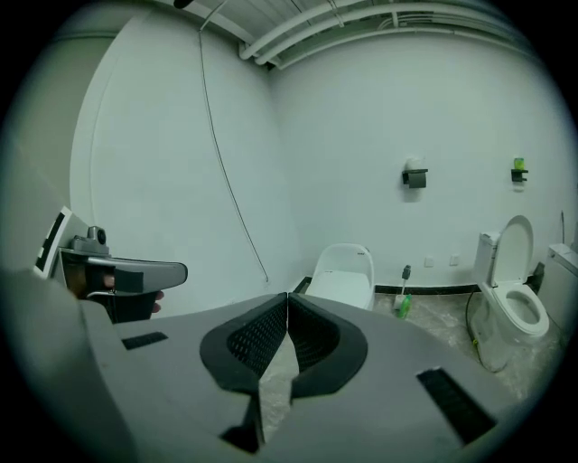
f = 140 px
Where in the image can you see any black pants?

no black pants in this image

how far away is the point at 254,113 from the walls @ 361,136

approximately 34.9 inches

